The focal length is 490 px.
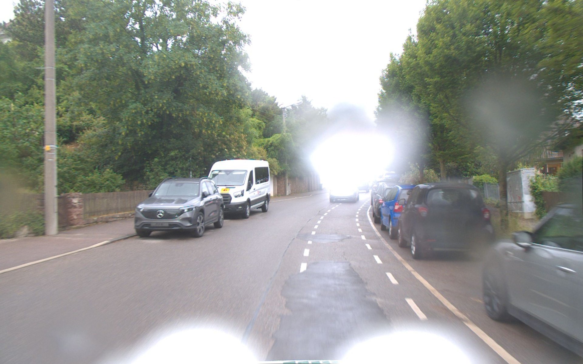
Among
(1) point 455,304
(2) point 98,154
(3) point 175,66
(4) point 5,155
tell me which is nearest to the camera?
(1) point 455,304

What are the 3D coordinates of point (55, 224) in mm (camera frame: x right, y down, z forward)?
(-6853, 1226, 13961)

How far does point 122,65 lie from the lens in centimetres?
2372

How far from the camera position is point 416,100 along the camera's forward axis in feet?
63.4

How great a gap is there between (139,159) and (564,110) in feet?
71.9

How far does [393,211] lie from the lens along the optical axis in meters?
13.9

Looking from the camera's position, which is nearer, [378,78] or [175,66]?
[378,78]

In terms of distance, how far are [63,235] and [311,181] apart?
52.6 m

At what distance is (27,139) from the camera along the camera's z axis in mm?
25373

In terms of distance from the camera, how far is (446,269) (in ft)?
29.5

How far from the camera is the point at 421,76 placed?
13840mm

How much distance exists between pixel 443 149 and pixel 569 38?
560 inches

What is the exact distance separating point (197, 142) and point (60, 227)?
12412 mm

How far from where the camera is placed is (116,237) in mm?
13459

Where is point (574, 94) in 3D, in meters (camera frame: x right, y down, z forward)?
(6.08, -1.77, 10.72)

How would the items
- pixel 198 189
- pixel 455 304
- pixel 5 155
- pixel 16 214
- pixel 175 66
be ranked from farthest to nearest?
pixel 175 66
pixel 5 155
pixel 198 189
pixel 16 214
pixel 455 304

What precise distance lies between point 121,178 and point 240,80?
8493mm

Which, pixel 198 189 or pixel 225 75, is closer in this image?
pixel 198 189

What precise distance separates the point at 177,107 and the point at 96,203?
784 cm

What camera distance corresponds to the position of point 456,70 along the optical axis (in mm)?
11310

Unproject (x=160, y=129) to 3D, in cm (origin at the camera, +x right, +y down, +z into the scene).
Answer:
(-738, -256, 2669)

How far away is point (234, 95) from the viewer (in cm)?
2810

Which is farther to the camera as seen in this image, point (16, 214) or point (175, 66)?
point (175, 66)
